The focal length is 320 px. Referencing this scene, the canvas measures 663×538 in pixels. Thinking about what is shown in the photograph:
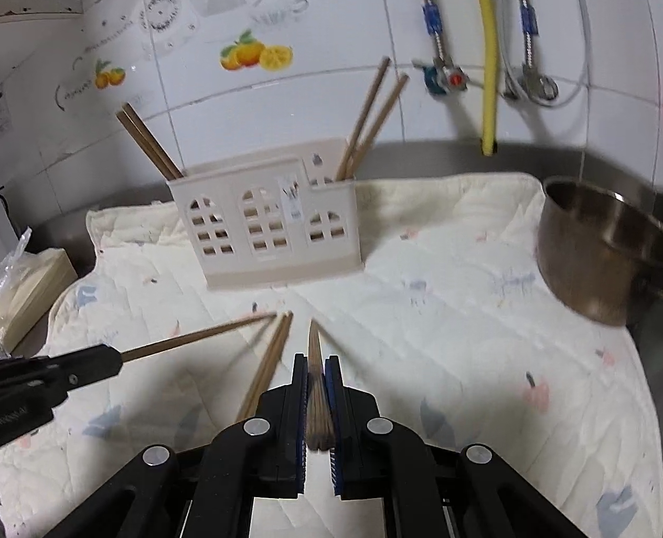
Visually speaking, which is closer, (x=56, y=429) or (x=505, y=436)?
(x=505, y=436)

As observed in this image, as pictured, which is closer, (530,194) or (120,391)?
(120,391)

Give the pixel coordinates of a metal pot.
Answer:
[601, 252]

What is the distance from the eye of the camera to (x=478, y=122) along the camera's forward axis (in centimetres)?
39.6

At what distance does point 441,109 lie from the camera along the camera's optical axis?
392 mm

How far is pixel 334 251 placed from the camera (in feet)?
1.154

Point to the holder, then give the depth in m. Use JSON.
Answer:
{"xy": [270, 231], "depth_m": 0.331}

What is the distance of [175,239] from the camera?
45.9 centimetres

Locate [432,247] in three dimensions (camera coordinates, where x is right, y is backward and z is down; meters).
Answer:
(0.126, -0.389, -0.027)

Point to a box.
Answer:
(24,289)

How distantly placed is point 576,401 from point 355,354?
193 millimetres

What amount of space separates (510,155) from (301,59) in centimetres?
31.6

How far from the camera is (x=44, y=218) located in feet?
1.618

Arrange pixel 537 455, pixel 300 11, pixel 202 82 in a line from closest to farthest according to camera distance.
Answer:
pixel 537 455 → pixel 300 11 → pixel 202 82

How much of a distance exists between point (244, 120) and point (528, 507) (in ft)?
1.573

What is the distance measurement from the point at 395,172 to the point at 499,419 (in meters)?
0.336

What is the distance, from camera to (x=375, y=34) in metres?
0.340

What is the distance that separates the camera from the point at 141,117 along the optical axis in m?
0.399

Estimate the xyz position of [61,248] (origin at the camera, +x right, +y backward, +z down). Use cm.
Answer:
(-56.3, -50.2, -5.2)

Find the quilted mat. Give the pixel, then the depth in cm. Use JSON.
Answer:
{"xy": [470, 327], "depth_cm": 27.1}

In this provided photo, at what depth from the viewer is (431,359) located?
0.812 ft
